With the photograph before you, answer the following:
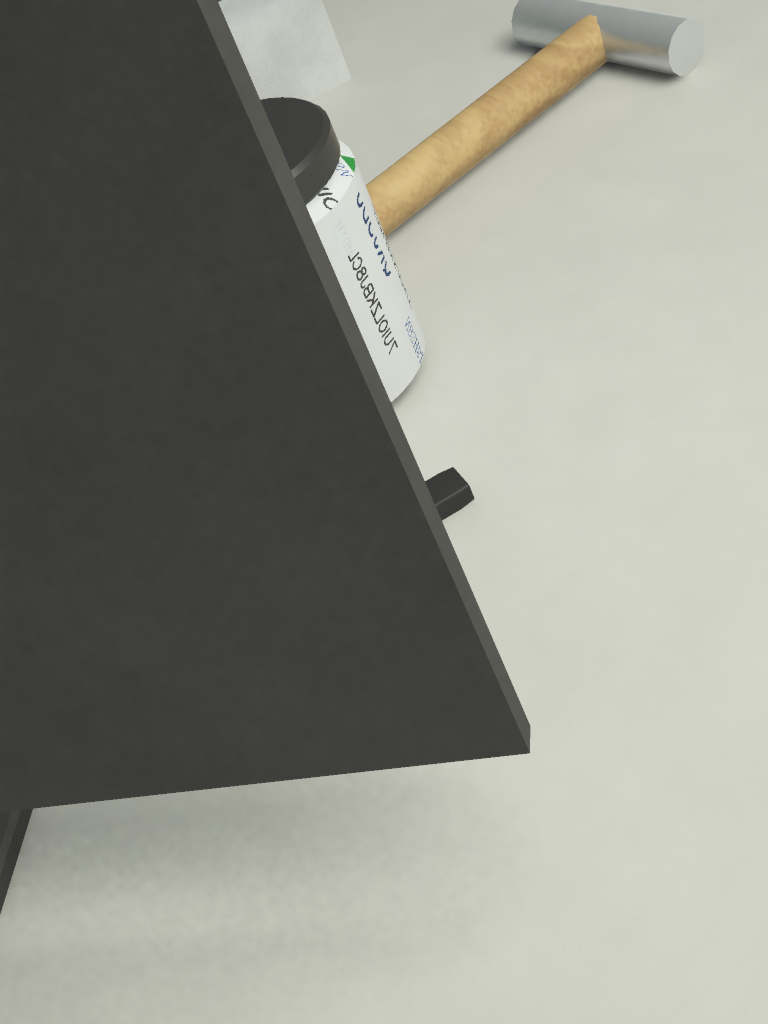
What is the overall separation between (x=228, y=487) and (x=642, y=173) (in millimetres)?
403

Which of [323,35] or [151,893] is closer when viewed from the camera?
[151,893]

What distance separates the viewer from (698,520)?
451 millimetres

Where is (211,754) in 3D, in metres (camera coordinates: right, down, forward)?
(-0.043, 0.061, 0.334)

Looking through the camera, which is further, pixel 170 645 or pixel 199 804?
pixel 199 804

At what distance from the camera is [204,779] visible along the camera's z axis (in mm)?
342

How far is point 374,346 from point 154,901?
22.6 centimetres

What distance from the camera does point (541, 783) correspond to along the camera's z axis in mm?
399

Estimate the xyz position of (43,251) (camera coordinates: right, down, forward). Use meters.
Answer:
(-0.058, -0.044, 0.226)

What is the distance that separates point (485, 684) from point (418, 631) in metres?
0.024

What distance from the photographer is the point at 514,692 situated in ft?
1.035

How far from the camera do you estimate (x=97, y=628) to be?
0.300 meters

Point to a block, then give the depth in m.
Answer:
[287, 46], 0.744 m

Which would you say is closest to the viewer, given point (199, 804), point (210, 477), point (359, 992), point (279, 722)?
point (210, 477)

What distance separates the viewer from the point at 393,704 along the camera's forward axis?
31.1 cm

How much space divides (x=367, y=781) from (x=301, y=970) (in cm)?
6.3

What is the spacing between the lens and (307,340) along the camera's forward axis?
0.234m

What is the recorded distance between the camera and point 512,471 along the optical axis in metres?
0.498
